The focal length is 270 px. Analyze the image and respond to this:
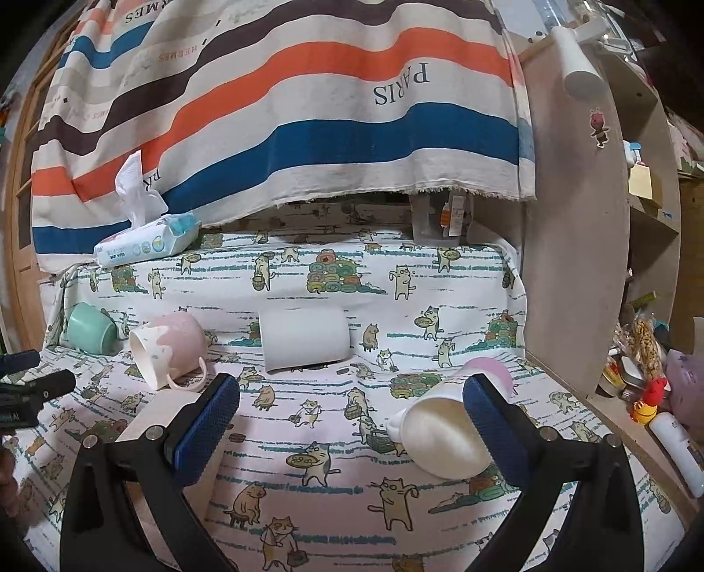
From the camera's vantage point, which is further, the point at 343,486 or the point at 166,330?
the point at 166,330

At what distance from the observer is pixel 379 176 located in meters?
0.374

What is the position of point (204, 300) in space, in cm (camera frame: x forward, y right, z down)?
(36.7, -22.3, 0.6)

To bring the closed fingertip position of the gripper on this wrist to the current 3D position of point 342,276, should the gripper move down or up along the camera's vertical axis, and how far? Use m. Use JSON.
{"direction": "up", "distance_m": 0.065}

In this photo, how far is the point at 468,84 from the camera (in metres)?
0.251

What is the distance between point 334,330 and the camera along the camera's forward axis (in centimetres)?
33.4

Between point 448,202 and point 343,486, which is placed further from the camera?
point 448,202

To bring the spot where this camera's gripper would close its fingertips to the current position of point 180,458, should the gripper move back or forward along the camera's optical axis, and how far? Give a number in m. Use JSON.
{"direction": "back", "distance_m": 0.072}

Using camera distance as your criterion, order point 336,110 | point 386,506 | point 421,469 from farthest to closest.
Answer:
1. point 336,110
2. point 421,469
3. point 386,506

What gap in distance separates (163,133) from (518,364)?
0.739 meters

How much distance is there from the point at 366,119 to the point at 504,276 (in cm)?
32.8

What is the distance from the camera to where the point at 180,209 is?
41.8cm

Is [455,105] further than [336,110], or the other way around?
[336,110]

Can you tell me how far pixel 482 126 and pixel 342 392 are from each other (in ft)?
1.236

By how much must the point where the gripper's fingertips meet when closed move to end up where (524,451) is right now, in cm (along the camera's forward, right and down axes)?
(-7.2, 4.9, 0.9)

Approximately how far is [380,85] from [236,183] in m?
0.279

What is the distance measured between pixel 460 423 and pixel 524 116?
0.406 m

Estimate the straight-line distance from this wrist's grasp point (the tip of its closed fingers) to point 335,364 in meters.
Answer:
0.234

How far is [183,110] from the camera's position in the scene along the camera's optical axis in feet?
1.075

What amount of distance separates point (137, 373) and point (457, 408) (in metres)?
0.411

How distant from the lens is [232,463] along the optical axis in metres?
0.182

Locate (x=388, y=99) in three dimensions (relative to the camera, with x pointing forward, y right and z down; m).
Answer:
(0.330, 0.056, -0.300)

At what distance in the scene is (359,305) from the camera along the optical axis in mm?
388

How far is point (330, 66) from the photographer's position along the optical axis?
278 mm

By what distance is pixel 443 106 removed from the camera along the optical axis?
10.26 inches

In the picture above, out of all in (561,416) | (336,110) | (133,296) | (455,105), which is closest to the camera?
(561,416)

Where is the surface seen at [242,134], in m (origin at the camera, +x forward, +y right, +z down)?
(0.348, -0.174, -0.258)
